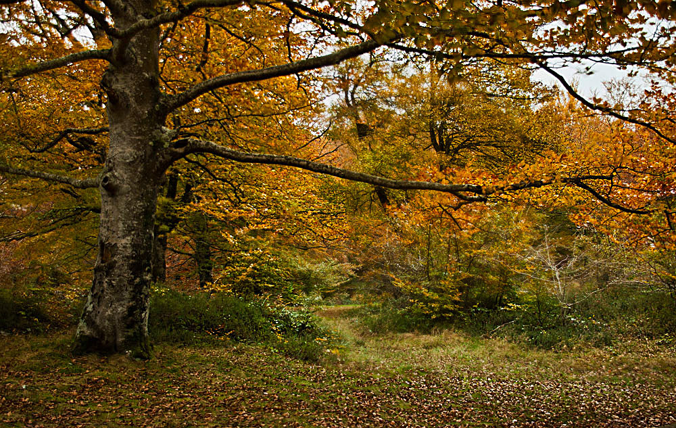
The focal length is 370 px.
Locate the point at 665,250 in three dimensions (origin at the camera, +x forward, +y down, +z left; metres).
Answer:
(6.88, 0.67, -6.03)

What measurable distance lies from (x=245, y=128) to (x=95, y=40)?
291 centimetres

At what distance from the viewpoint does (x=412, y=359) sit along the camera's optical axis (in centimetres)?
904

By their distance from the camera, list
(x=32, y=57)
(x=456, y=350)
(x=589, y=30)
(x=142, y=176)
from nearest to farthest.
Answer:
(x=589, y=30) < (x=142, y=176) < (x=32, y=57) < (x=456, y=350)

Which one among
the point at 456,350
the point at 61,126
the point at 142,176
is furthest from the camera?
the point at 456,350

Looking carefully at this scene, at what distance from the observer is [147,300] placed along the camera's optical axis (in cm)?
489

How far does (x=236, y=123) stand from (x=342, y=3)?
4.94m

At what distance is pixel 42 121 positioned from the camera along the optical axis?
24.1 feet

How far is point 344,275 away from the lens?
1897 centimetres

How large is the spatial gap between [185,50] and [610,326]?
1228 cm

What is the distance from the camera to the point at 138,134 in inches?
190

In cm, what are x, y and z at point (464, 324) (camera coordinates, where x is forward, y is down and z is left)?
(1245, 367, -422)

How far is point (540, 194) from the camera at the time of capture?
5195 millimetres

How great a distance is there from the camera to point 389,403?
5340mm

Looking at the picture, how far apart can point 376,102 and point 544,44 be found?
38.2ft

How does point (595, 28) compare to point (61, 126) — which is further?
point (61, 126)

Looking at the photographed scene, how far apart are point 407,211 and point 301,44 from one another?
22.1 ft

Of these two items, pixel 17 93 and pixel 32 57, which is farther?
pixel 17 93

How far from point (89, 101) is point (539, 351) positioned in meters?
12.4

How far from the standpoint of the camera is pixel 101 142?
803 cm

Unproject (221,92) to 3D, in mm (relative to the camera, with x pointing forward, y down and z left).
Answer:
(7086, -2293, 2210)

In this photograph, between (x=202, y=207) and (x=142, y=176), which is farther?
(x=202, y=207)

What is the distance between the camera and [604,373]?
305 inches
